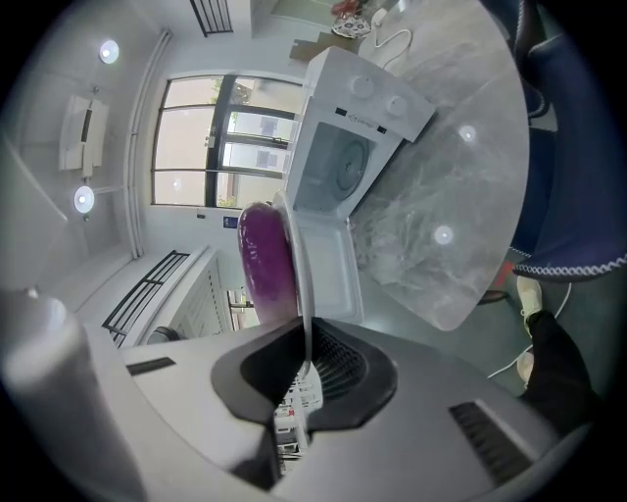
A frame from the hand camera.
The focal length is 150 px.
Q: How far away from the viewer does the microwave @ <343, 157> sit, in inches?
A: 14.0 inches
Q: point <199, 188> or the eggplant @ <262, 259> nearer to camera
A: The eggplant @ <262, 259>
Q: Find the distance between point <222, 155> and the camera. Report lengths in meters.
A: 2.872 meters
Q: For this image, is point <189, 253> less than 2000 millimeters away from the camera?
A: Nope
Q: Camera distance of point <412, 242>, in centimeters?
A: 28.7 centimeters
